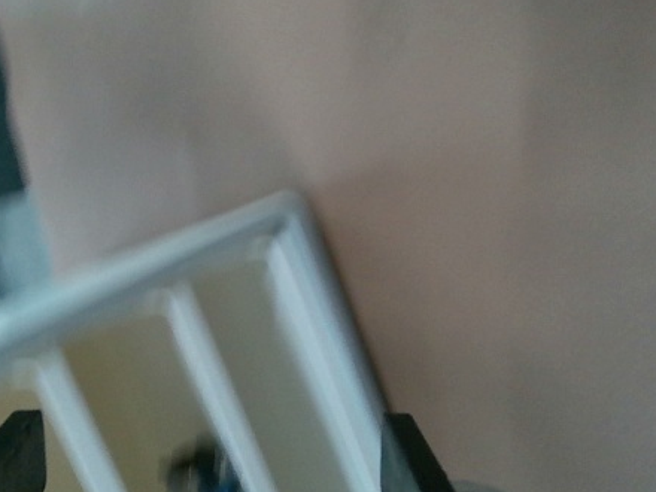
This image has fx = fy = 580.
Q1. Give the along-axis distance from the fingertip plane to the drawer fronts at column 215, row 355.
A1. 12 centimetres ahead.

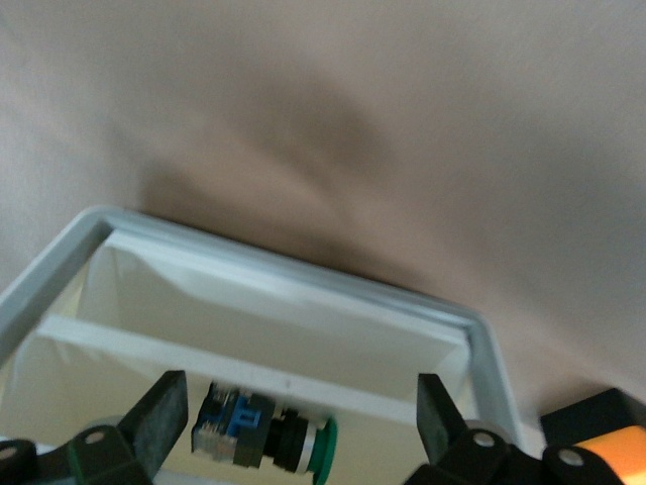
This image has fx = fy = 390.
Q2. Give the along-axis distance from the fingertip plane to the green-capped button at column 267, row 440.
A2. 5 centimetres ahead.

